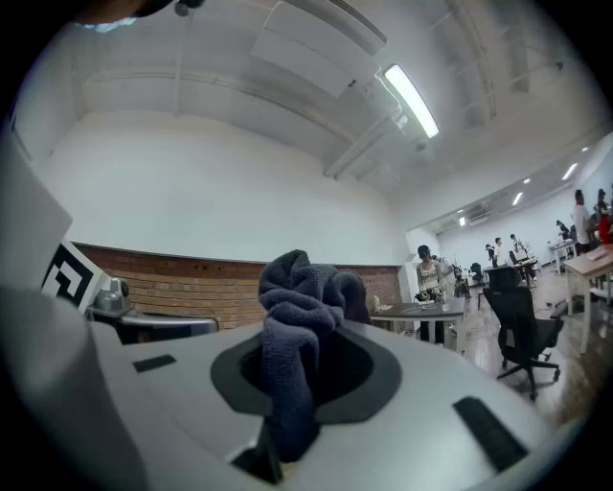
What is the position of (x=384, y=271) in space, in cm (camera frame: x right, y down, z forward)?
(136.0, 48.2, 243.1)

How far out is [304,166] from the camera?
6.172ft

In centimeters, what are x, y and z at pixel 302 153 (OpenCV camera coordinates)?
(-11.0, -136.4, 194.8)

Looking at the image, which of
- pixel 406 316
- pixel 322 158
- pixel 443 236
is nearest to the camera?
pixel 406 316

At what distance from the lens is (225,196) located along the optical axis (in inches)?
46.08

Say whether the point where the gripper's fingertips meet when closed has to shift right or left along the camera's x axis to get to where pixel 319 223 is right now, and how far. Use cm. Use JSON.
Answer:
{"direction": "right", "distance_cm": 12.5}

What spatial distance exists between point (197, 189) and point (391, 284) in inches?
123.27

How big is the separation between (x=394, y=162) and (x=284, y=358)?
3252 mm

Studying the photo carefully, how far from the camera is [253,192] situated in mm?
1339

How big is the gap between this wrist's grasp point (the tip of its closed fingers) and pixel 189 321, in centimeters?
14.6

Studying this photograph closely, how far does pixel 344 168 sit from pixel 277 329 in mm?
2376

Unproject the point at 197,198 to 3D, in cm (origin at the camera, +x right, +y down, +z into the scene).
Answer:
(-95.5, -40.4, 102.4)

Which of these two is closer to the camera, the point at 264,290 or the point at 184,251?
the point at 264,290

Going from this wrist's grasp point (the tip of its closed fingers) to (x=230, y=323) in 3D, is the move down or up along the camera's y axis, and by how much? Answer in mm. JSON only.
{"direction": "down", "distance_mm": 595}

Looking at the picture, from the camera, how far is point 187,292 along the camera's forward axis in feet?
3.004

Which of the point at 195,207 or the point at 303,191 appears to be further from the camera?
the point at 303,191

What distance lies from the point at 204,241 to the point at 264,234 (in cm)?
51.5

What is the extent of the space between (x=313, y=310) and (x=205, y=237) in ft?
4.054

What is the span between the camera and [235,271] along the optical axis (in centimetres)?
117.8

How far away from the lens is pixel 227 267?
3.786 feet

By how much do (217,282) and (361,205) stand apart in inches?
92.08

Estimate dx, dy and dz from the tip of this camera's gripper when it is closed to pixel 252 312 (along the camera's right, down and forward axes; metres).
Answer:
(-0.493, 0.532, 1.047)

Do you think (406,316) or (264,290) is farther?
(406,316)

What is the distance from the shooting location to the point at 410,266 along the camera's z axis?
268.3 centimetres

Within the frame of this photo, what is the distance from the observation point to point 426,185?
2.330 meters

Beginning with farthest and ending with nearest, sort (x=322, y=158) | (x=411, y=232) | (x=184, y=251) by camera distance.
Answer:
(x=411, y=232) > (x=322, y=158) > (x=184, y=251)

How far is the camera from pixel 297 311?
3.03 inches
